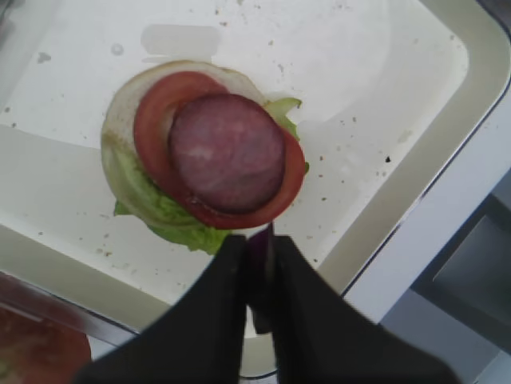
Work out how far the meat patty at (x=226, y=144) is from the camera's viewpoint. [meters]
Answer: Approximately 0.183 m.
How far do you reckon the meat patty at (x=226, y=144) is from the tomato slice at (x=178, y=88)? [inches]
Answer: They're about 1.4 in apart.
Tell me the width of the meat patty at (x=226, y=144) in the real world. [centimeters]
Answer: Probably around 5.4 cm.
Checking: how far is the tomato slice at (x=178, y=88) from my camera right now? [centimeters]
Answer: Looks like 18.7 cm.
